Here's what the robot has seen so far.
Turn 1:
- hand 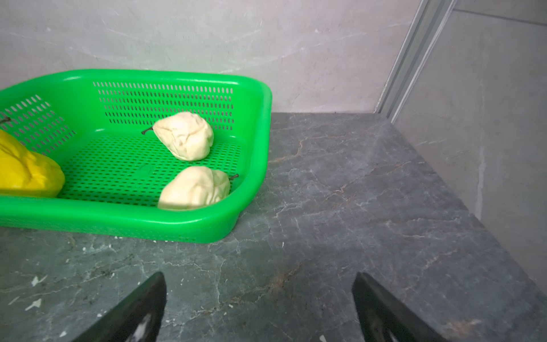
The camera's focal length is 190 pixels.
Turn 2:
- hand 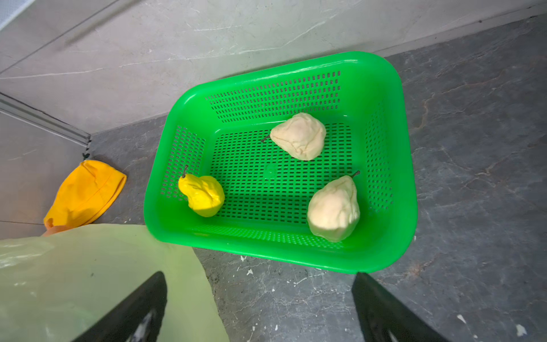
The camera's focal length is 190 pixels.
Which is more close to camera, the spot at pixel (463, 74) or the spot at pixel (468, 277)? spot at pixel (468, 277)
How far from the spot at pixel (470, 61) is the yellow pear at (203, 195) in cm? 47.4
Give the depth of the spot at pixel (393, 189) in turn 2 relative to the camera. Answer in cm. 20.5
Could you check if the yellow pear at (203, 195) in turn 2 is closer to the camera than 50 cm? Yes.
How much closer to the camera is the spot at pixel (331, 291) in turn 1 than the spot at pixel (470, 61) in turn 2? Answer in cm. 11.0
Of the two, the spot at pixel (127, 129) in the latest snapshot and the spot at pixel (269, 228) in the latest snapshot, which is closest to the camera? spot at pixel (269, 228) in the latest snapshot
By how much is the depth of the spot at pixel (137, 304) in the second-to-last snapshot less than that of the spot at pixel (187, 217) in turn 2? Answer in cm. 28.0
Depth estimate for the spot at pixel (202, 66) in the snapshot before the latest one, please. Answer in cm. 39.7
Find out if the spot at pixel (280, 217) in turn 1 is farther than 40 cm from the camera No.
